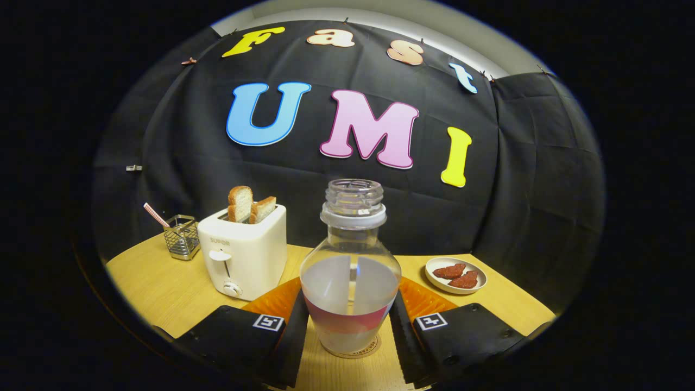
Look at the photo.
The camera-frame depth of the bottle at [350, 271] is 8.6 cm.
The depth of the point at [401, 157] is 63.4 cm.
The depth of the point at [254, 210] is 28.4 cm.
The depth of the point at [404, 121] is 61.1 cm.
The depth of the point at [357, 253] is 8.9 cm.
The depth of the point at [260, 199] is 55.2 cm.
